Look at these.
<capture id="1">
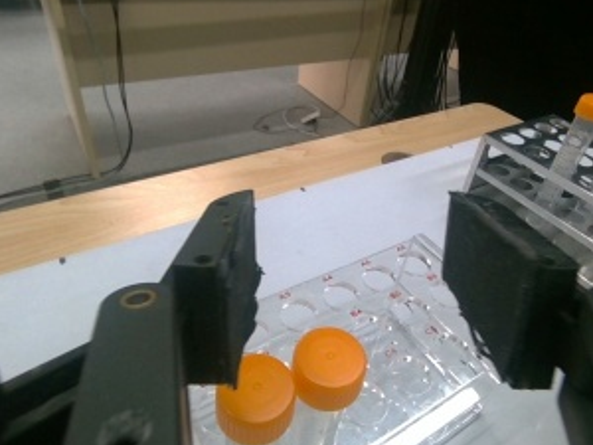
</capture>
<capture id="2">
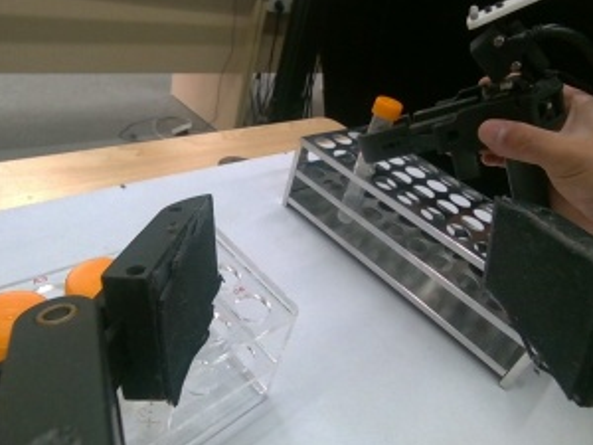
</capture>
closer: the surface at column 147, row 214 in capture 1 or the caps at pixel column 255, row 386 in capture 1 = the caps at pixel column 255, row 386 in capture 1
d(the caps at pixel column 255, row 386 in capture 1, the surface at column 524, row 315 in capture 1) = 0.067 m
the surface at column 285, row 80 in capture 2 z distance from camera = 1.527 m
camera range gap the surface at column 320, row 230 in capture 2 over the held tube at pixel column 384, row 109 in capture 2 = 0.079 m
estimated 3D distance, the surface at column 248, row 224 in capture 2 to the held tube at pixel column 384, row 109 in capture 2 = 0.151 m
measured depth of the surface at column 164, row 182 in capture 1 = 0.420 m
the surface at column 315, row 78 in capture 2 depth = 1.580 m
